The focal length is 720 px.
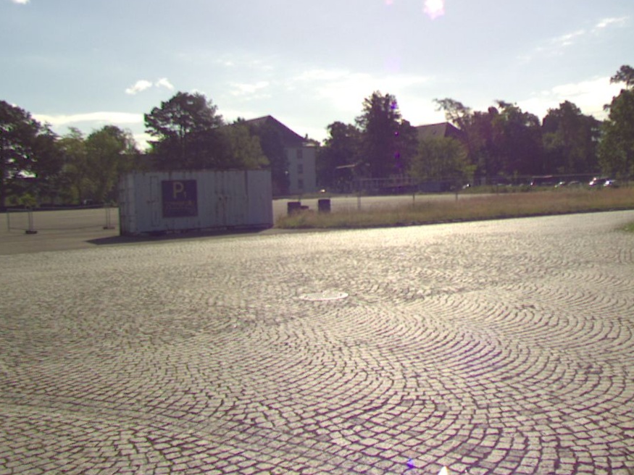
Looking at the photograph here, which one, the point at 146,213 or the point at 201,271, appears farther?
the point at 146,213

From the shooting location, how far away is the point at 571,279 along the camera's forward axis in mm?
11036

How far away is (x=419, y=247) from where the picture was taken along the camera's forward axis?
1916 centimetres

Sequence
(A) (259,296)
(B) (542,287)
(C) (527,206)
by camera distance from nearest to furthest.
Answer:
(B) (542,287)
(A) (259,296)
(C) (527,206)

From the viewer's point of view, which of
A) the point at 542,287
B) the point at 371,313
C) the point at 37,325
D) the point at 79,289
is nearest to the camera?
the point at 371,313

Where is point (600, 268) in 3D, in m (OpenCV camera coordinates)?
(5.09, 0.56, 12.56)

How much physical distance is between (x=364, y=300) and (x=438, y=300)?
3.60 feet

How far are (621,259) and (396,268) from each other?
14.7ft

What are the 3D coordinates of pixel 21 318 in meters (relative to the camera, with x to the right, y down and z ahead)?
(-3.98, 1.05, 10.39)

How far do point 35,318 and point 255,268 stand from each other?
6161 mm

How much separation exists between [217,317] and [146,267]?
8551mm

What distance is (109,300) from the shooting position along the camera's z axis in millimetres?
11603

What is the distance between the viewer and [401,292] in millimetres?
10630

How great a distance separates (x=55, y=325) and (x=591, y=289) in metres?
7.08

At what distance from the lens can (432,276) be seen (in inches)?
484

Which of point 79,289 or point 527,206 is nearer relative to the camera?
point 79,289

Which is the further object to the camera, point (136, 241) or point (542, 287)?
point (136, 241)

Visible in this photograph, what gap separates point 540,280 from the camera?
37.1 feet

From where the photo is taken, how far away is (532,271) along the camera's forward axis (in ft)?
41.1

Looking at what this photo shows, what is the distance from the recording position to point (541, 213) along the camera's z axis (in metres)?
36.4

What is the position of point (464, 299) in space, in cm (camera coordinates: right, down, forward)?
(202, 82, 974)

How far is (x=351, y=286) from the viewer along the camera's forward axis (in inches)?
460

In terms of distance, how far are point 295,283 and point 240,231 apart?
19.5 m
